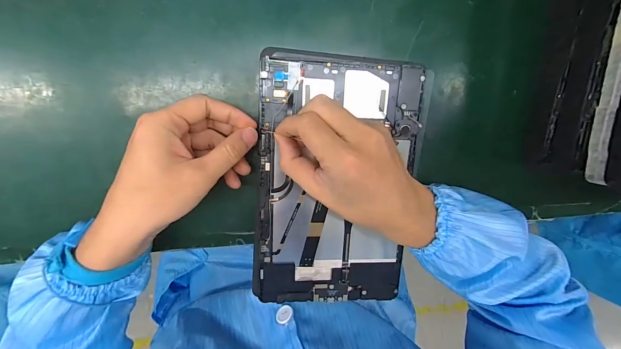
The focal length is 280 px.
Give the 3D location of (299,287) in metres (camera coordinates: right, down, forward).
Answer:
(-0.012, 0.118, 0.290)

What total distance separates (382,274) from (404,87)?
0.630 ft

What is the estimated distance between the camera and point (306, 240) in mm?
282

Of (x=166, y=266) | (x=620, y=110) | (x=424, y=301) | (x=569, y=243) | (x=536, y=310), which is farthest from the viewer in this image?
(x=569, y=243)

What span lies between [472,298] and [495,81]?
270 mm

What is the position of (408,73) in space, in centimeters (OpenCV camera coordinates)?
(8.9, -9.1, 25.3)

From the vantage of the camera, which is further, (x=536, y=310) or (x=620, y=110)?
(x=536, y=310)

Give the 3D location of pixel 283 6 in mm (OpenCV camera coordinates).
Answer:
(-24, -154, 256)

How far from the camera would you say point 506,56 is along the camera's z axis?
345 mm

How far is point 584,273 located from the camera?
30.00 inches

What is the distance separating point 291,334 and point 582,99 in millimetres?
355

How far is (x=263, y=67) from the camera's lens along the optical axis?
0.786ft

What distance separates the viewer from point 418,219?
0.23 metres

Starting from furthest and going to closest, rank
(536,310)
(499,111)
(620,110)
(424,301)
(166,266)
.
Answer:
(424,301) → (166,266) → (499,111) → (536,310) → (620,110)

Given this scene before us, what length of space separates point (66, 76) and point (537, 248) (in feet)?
1.56

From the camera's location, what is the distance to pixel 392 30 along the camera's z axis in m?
0.27

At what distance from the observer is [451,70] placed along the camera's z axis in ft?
0.93

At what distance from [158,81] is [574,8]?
40.1cm

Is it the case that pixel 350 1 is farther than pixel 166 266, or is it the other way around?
pixel 166 266

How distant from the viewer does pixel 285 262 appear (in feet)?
0.94

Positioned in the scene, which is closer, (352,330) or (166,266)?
(352,330)

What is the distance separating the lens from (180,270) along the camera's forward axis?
438 millimetres

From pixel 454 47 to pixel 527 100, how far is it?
0.11 meters
